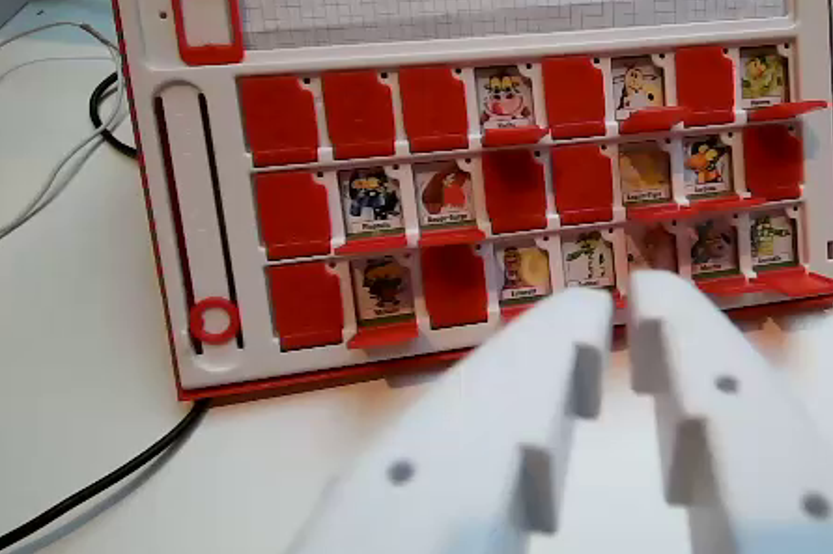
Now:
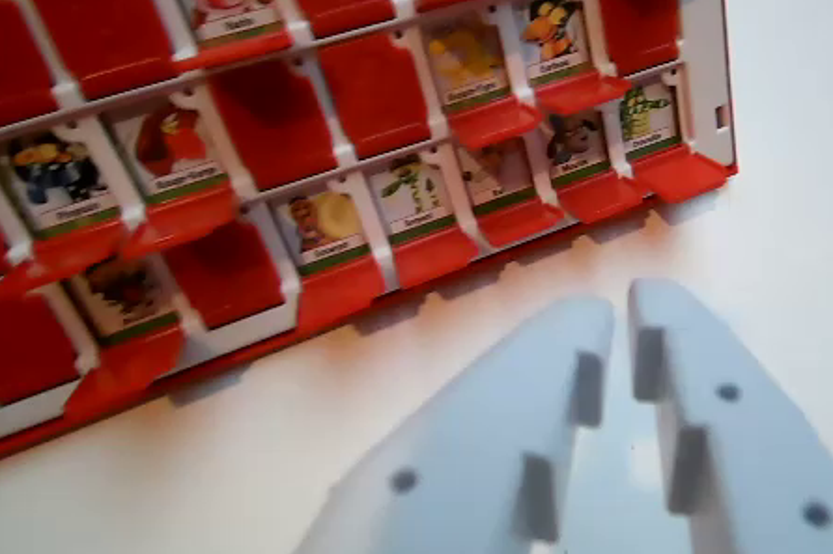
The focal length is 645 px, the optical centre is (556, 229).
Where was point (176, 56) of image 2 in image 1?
[469, 136]
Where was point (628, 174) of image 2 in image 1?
[752, 276]
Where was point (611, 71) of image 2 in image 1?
[748, 196]
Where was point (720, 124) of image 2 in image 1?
[830, 255]
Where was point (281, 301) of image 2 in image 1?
[484, 319]
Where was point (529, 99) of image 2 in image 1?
[685, 204]
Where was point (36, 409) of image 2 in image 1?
[305, 360]
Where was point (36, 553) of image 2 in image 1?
[261, 475]
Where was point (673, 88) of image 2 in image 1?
[794, 221]
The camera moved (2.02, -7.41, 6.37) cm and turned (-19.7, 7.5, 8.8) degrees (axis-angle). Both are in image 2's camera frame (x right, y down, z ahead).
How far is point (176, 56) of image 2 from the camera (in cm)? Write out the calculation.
In image 1: (469, 136)
Lens distortion: small
Without the rotation = (469, 136) rotated by (19.7, -7.5, -8.8) degrees = (331, -94)
Disparity in x = 331 − 176 = 155 px
Pixels from centre = 331 − 556 = -225 px
Depth = (focal length × move right − pixels from centre × move ahead) ÷ disparity = (645 × 2.02 − (-225) × 6.37) ÷ 155 = (1302.9 − (-1433.25)) ÷ 155 = 2736.15 ÷ 155 = 17.7 cm
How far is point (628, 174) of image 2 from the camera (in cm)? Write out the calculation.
In image 1: (752, 276)
Lens distortion: small
Without the rotation = (752, 276) rotated by (19.7, -7.5, -8.8) degrees = (656, 27)
Disparity in y = 27 − 174 = -147 px
Pixels from centre = 27 − 229 = -202 px
Depth = (focal length × move down − pixels from centre × move ahead) ÷ disparity = (645 × (-7.41) − (-202) × 6.37) ÷ (-147) = (-4779.45 − (-1286.74)) ÷ (-147) = -3492.71 ÷ (-147) = 23.8 cm
